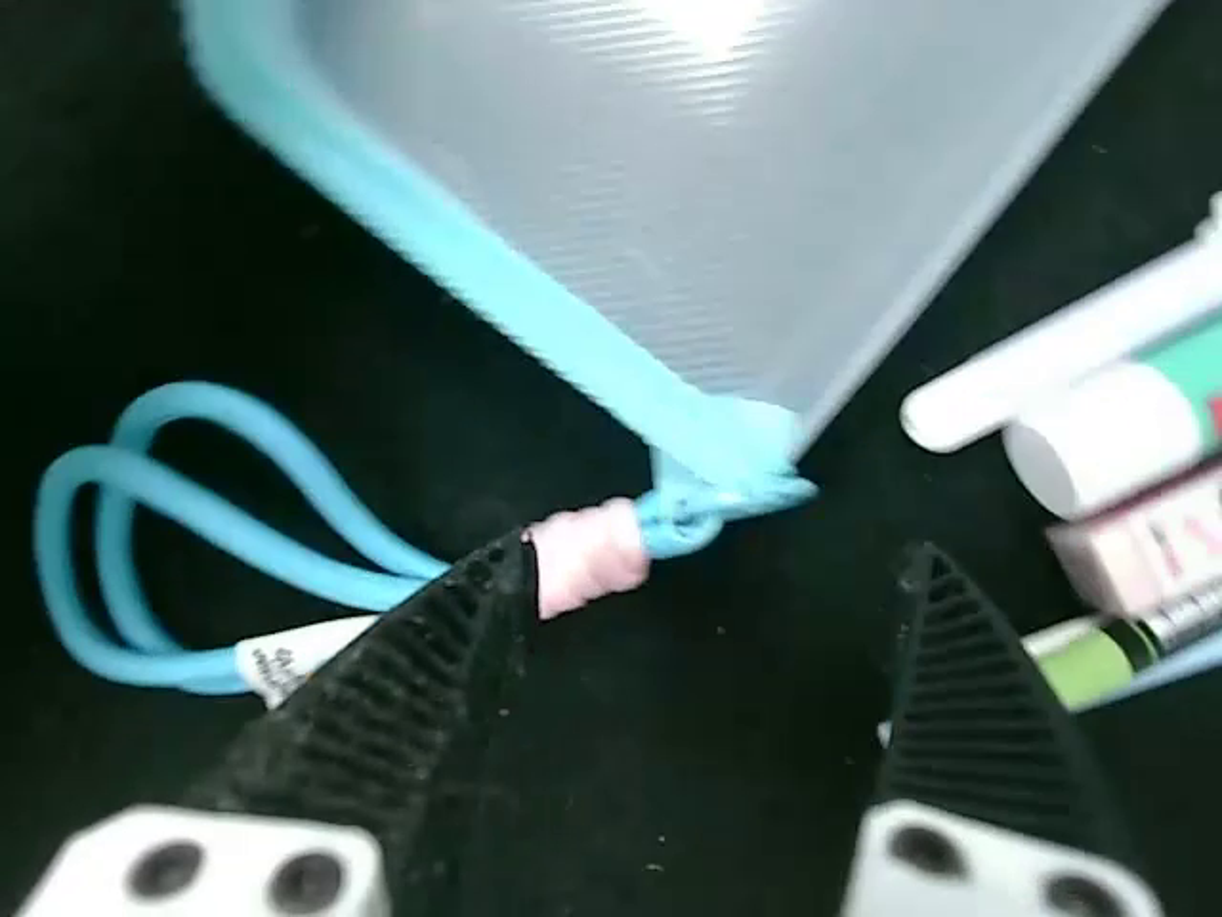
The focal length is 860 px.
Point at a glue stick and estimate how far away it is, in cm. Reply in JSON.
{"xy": [1138, 421], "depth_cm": 15.1}
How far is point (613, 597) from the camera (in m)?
0.167
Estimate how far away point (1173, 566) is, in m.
0.153
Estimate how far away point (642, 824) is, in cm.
16.8
